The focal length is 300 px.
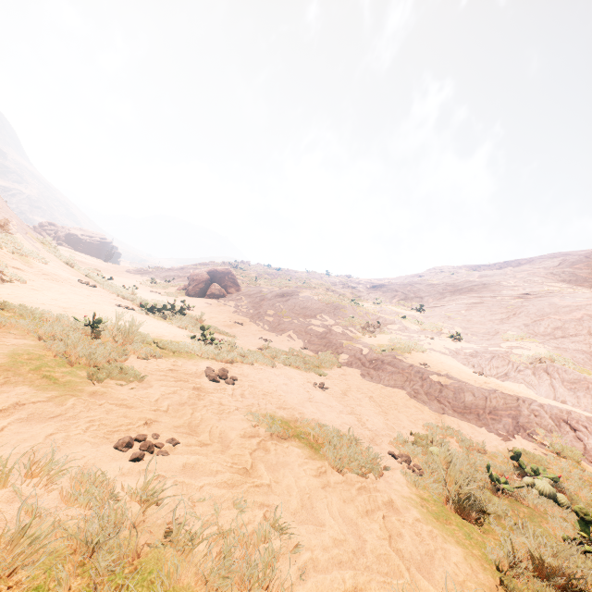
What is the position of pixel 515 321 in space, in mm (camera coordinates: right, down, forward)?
(11858, 1373, 15977)

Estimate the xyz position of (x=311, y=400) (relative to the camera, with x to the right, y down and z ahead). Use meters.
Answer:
(0.31, 2.15, 6.07)

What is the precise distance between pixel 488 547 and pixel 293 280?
84.1 feet

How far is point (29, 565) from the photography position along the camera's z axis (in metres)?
1.26

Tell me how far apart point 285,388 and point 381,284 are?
2779cm

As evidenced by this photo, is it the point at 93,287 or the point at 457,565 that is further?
the point at 93,287

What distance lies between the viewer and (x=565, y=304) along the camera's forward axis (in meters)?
16.0

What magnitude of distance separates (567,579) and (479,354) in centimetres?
1088

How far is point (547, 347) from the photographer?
12812 millimetres

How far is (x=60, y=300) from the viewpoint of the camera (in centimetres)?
696

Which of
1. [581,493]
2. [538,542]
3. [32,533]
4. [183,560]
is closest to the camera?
[32,533]

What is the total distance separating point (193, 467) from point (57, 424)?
1.11 metres

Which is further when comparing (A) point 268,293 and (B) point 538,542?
(A) point 268,293

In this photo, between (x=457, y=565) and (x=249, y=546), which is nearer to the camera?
(x=249, y=546)

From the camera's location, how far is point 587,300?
52.5 ft

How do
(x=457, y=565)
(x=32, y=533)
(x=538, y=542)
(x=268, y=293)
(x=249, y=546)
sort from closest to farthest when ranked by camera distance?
(x=32, y=533) < (x=249, y=546) < (x=457, y=565) < (x=538, y=542) < (x=268, y=293)

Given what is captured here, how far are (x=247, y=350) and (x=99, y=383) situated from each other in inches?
241

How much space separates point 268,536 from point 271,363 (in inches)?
267

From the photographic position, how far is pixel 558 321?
14.6 meters

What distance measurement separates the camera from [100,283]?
11.5m

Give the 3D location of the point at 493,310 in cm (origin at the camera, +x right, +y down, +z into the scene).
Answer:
(1194, 87, 1789)

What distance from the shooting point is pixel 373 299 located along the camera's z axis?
27.8 m

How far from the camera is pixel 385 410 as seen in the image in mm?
7605
